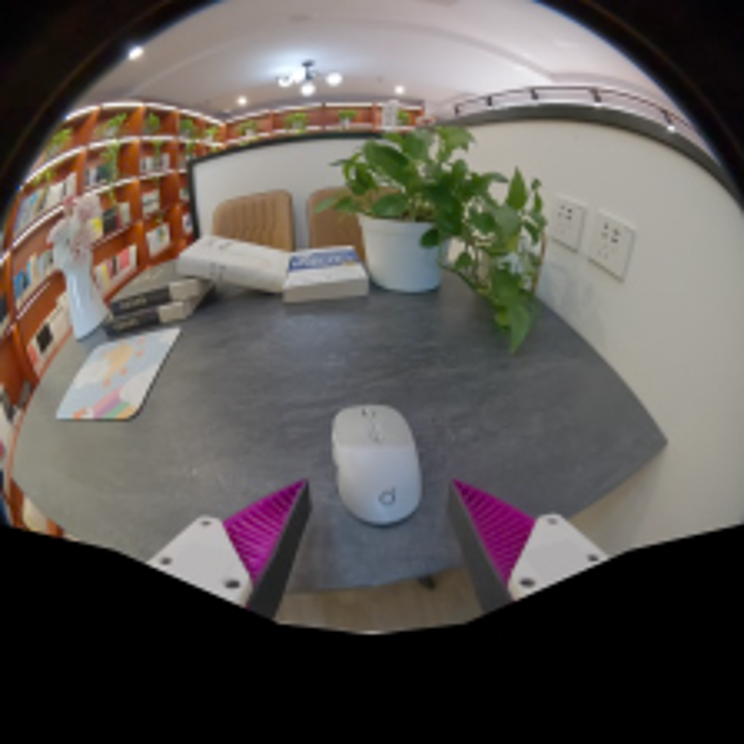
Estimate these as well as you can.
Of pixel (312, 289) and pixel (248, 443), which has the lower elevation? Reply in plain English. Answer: Of pixel (312, 289) and pixel (248, 443), pixel (248, 443) is lower.
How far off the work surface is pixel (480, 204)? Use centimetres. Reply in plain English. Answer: Relative to the work surface, the height of pixel (480, 204) is 17.3 cm.
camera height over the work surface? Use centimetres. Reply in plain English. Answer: The camera is 20.8 cm above the work surface.
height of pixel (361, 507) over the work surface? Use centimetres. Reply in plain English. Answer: Relative to the work surface, the height of pixel (361, 507) is 1.6 cm.
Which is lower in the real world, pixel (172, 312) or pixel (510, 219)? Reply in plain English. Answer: Of pixel (172, 312) and pixel (510, 219), pixel (172, 312) is lower.
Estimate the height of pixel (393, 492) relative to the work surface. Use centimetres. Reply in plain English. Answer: Relative to the work surface, the height of pixel (393, 492) is 2.2 cm.
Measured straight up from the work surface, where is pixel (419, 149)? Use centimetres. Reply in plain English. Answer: Pixel (419, 149) is 24.3 cm above the work surface.
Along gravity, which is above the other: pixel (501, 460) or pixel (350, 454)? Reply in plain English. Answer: The one that's higher is pixel (350, 454).
